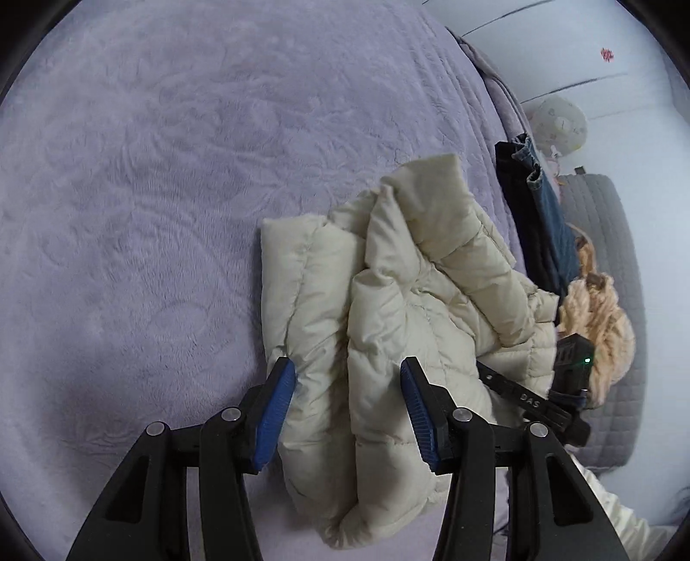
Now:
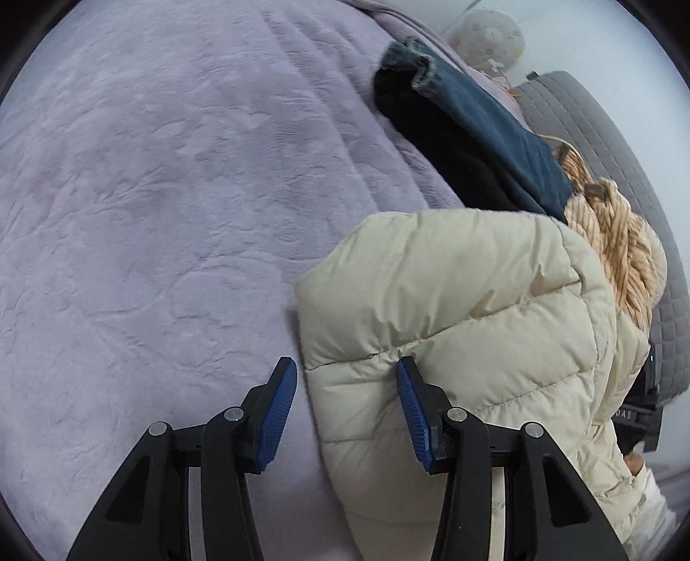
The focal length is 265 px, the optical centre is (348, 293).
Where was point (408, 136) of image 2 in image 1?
[509, 204]
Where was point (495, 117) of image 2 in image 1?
[552, 210]
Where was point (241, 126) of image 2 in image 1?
[460, 159]
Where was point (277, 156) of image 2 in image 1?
[473, 188]
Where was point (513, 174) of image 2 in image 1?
[550, 249]
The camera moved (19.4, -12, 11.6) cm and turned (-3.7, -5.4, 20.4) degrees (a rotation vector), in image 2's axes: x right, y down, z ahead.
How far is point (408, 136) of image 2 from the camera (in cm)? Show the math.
Match in image 1: (509, 204)
Lens distortion: too large to triangulate
Estimated depth ≈ 26.3 cm
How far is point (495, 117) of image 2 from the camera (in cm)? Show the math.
Match in image 1: (552, 210)
Lens distortion: too large to triangulate
Estimated depth ≈ 28.2 cm
